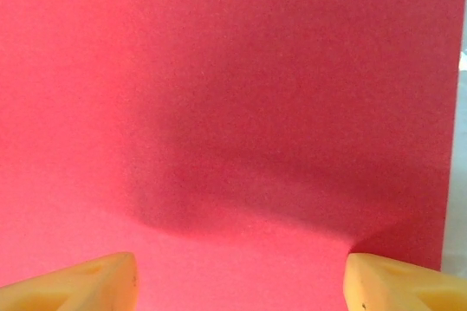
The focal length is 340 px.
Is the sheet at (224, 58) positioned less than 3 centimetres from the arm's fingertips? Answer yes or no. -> No
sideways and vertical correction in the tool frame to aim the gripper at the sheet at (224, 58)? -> 0.4 centimetres to the left and 5.5 centimetres up
